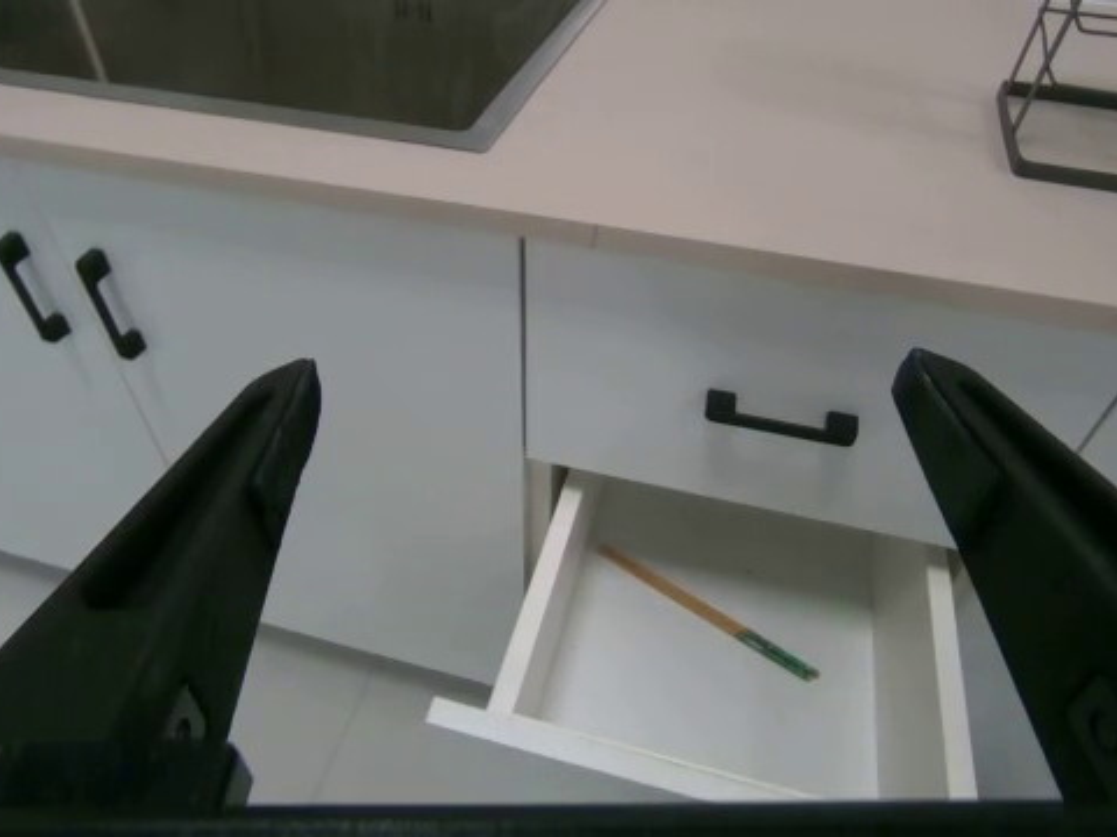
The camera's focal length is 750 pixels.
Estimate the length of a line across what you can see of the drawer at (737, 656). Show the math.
Actual size ~ 33.2 cm
Opposite edges: (521, 611), (961, 703)
Apparent size = sqrt((961 - 521)**2 + (703 - 611)**2) = 450 px
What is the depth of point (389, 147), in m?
0.517
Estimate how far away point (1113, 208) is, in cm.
48.8
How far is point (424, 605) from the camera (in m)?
0.823
